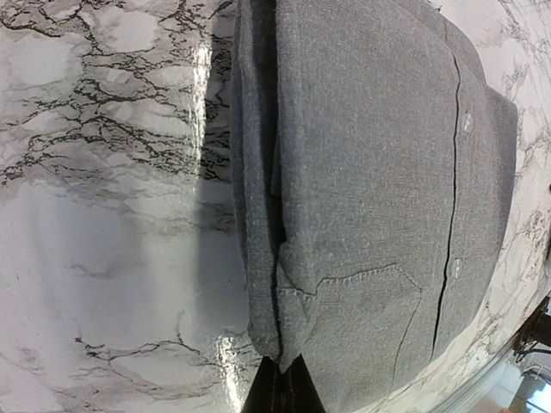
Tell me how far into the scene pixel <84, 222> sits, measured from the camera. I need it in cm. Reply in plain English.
The camera sees pixel <84, 222> at a depth of 10.5 centimeters.

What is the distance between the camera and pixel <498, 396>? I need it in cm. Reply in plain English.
Measured from the camera, pixel <498, 396> is 44.6 centimeters away.

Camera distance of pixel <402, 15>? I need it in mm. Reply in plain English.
The range from the camera to pixel <402, 15> is 148 millimeters.

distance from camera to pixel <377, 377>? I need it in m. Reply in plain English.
From where the picture was taken, pixel <377, 377> is about 0.189 meters away.

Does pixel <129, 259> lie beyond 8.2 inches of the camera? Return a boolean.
False

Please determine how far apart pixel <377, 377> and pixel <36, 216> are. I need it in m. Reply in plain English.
In the real scene, pixel <377, 377> and pixel <36, 216> are separated by 0.237 meters, point to point.

